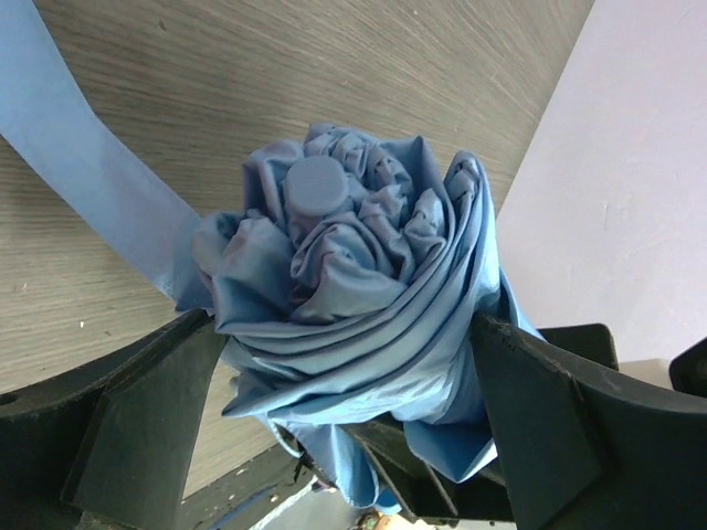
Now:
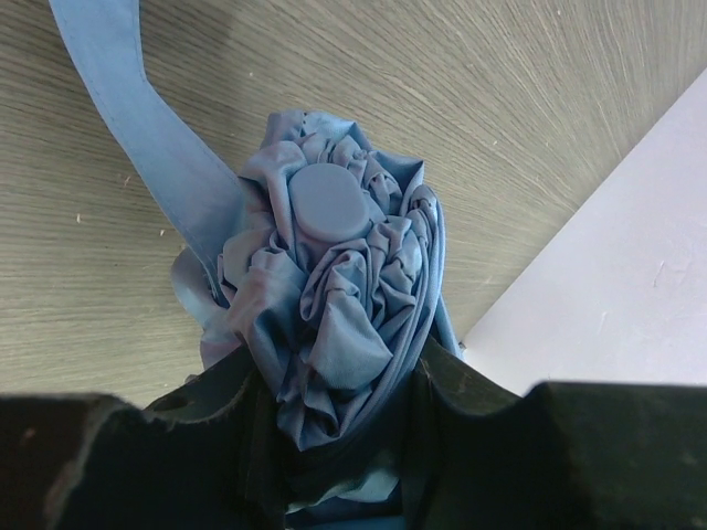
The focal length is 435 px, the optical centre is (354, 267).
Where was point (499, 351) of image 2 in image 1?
hidden
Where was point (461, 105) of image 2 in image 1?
[350, 120]
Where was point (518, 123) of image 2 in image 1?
[417, 119]
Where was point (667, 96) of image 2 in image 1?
[559, 54]
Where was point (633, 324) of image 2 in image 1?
[597, 270]
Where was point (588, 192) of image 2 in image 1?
[518, 160]
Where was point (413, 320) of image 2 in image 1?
moved
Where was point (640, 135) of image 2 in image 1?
[547, 95]
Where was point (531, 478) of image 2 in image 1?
on the gripper
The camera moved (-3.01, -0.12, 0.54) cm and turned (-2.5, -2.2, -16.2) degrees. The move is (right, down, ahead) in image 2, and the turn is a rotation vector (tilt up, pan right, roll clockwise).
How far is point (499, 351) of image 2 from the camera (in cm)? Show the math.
In image 1: hidden, so can't triangulate
Depth ~ 72.6 cm
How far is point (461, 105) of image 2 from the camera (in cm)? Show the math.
In image 1: (350, 120)
Lens distortion: small
With the camera's turn undone = (350, 120) rotated by (2.5, 2.2, 16.2) degrees = (411, 106)
Disparity in x = 411 - 461 = -50 px
Pixels from centre = 411 - 354 = 57 px
Depth = (focal length * move right - pixels from centre * move ahead) / disparity = (435 * (-3.01) - 57 * 0.54) / (-50) = (-1309.35 - 30.78) / (-50) = -1340.13 / (-50) = 26.8 cm
